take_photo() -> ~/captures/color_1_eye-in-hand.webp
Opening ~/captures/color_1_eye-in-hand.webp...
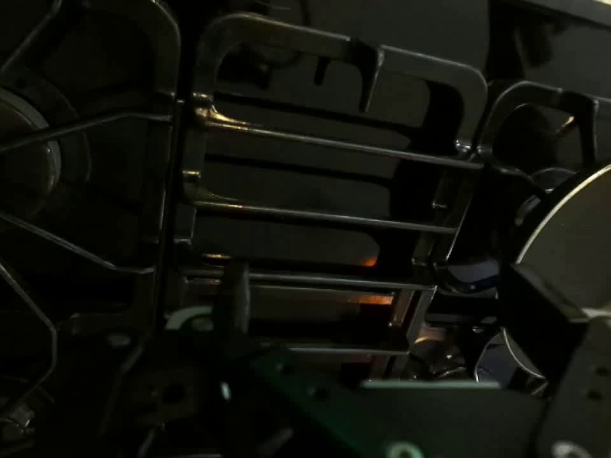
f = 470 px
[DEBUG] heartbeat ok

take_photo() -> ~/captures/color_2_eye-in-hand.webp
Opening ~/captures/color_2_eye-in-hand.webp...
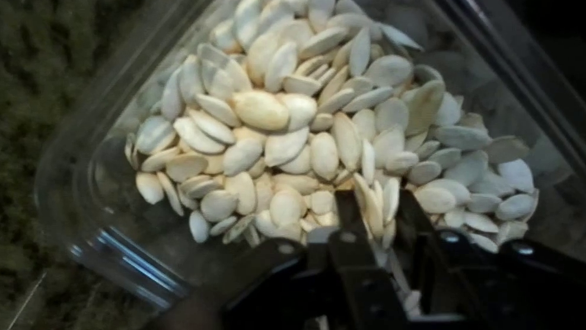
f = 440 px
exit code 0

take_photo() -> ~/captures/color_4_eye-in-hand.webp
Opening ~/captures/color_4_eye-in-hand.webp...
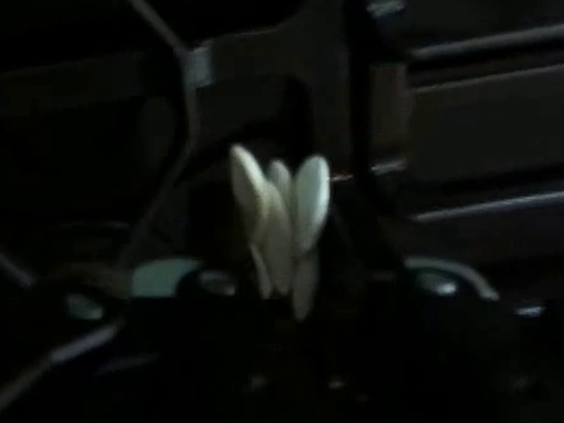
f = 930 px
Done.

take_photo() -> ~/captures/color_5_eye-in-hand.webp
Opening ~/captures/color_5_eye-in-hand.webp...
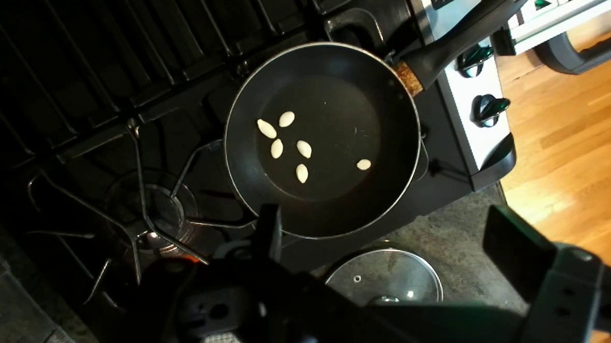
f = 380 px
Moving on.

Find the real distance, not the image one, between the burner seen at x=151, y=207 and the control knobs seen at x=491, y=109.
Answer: distance from the burner seen at x=151, y=207 to the control knobs seen at x=491, y=109 is roughly 454 millimeters
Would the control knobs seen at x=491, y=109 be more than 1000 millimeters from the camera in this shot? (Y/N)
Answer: N.
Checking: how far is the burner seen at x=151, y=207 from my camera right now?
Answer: From the lens, the burner seen at x=151, y=207 is about 462 millimeters away.
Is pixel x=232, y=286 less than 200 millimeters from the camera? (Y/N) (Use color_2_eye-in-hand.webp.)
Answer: Y.
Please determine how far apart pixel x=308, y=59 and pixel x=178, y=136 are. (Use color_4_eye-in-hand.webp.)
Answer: The real-world distance between pixel x=308, y=59 and pixel x=178, y=136 is approximately 58 millimeters.
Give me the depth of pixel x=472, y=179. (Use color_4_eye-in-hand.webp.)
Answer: The estimated depth of pixel x=472, y=179 from the camera is 398 millimeters.
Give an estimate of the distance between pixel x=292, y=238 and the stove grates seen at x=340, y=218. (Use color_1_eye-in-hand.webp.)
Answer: A string stretched from pixel x=292, y=238 to the stove grates seen at x=340, y=218 would measure 54 millimeters.
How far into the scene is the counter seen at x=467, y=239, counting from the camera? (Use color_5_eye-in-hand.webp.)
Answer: The camera sees the counter seen at x=467, y=239 at a depth of 556 millimeters.
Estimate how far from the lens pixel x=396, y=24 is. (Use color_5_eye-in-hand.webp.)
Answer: The distance from the camera to pixel x=396, y=24 is 445 millimeters.
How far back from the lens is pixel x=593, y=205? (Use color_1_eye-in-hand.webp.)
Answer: Pixel x=593, y=205 has a depth from the camera of 370 millimeters.
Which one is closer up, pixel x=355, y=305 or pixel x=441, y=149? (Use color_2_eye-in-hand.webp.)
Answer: Measured from the camera, the closer of pixel x=355, y=305 and pixel x=441, y=149 is pixel x=355, y=305.
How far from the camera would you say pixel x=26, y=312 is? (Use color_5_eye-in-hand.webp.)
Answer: The range from the camera to pixel x=26, y=312 is 487 millimeters.
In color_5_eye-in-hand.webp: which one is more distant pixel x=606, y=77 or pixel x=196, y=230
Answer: Between pixel x=606, y=77 and pixel x=196, y=230, the one lying at greater depth is pixel x=606, y=77.
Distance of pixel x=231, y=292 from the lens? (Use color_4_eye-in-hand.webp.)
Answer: The distance between the lens and pixel x=231, y=292 is 128 millimeters.
